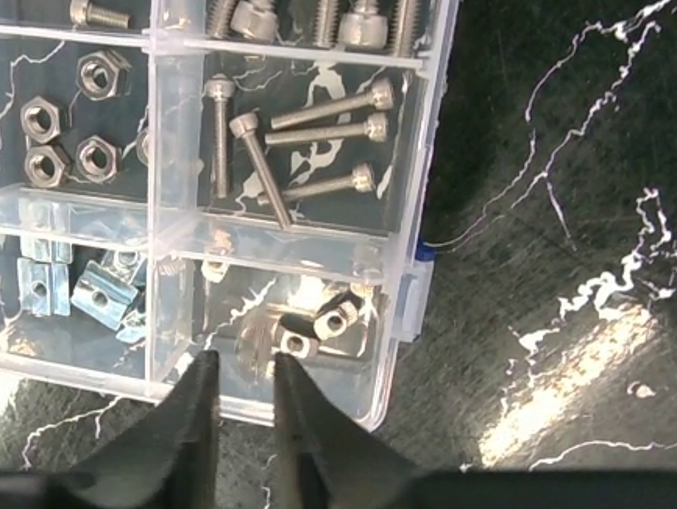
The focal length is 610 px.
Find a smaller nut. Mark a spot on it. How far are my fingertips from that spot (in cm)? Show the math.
Where the fingertips would meet: at (245, 364), depth ≈ 14.9 cm
Smaller nut: at (95, 153), depth ≈ 19.6 cm
Forward = object depth - fingertip depth = 19.6 - 14.9 = 4.7 cm
Right of the fingertips ≈ -4.9 cm
Down from the fingertips ≈ -6.1 cm
Straight-line distance = √(forward² + right² + down²) = √(4.7² + (-4.9)² + (-6.1)²) = 9.1 cm
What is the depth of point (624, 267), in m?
0.174
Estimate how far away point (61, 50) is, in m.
0.188
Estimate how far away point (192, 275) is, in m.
0.202
